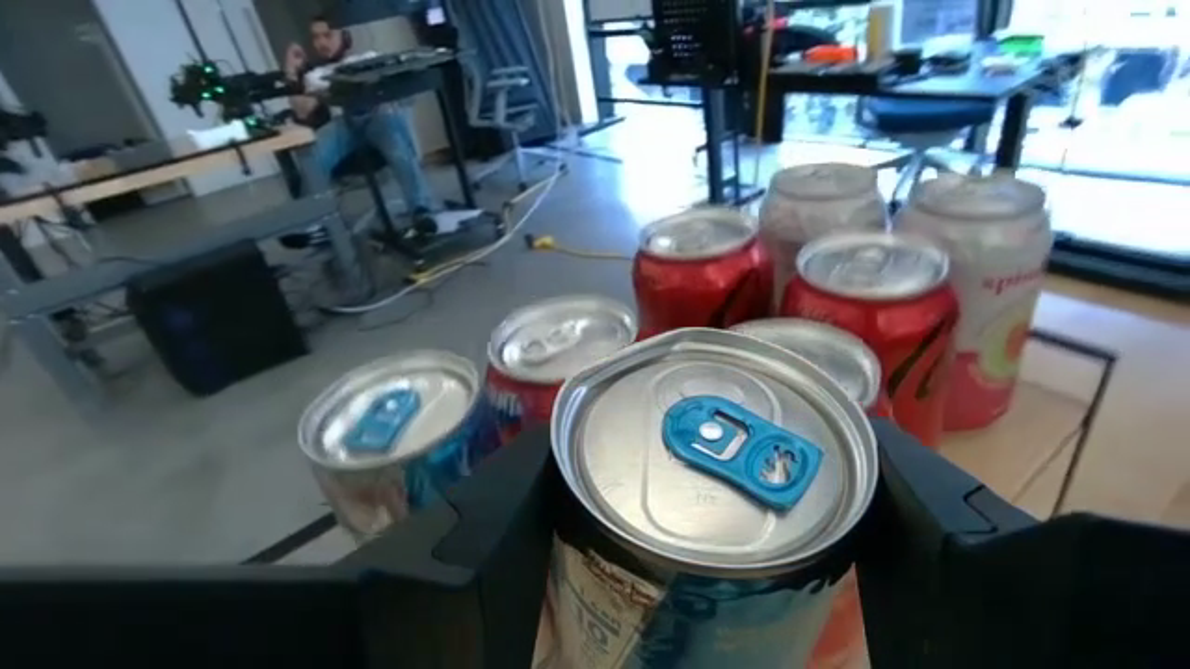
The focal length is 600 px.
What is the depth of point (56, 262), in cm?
245.5
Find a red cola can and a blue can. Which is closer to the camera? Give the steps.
Red cola can: at (869, 287), depth ≈ 21.5 cm
Blue can: at (398, 435), depth ≈ 17.3 cm
Comparison: 17.3 < 21.5
Closer to the camera: blue can
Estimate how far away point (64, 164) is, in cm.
223.7
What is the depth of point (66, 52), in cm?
344.1
